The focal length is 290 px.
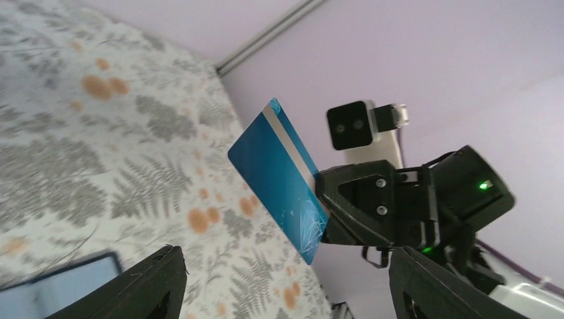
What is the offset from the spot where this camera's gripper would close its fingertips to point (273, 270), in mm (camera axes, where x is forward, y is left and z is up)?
(457, 22, -181)

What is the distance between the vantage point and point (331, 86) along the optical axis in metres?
0.730

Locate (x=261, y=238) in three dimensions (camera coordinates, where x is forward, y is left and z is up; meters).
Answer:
(0.572, 0.043, -0.158)

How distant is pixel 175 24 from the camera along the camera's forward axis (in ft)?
1.943

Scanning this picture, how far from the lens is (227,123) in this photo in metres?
0.681

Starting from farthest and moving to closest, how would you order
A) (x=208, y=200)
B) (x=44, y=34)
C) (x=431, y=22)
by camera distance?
(x=431, y=22)
(x=208, y=200)
(x=44, y=34)

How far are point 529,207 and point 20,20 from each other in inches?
36.12

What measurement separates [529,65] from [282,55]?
545 mm

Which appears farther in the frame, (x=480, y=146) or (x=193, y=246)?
(x=480, y=146)

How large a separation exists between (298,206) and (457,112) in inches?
24.28

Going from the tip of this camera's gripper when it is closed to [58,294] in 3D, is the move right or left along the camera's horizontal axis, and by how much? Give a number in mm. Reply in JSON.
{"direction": "left", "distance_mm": 194}

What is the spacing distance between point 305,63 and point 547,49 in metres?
0.505

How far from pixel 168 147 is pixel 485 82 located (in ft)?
2.148

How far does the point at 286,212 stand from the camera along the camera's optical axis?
6.29 inches

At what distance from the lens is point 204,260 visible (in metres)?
0.420

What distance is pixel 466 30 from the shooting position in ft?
2.031

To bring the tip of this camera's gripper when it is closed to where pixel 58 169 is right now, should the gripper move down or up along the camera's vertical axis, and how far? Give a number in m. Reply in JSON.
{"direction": "up", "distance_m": 0.023}

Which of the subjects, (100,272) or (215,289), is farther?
(215,289)

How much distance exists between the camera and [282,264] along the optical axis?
0.593 m

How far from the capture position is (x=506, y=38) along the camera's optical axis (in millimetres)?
594

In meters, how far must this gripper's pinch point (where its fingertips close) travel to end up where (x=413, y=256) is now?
0.039

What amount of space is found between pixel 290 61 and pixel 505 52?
47.8 centimetres

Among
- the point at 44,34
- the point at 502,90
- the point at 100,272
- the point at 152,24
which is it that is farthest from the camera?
the point at 502,90

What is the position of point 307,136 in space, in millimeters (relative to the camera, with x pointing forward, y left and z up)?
(762, -64, 58)

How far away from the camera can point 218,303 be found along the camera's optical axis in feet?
1.325

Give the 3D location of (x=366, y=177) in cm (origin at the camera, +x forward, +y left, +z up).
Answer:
(21.8, -6.3, -1.4)

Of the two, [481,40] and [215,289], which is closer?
[215,289]
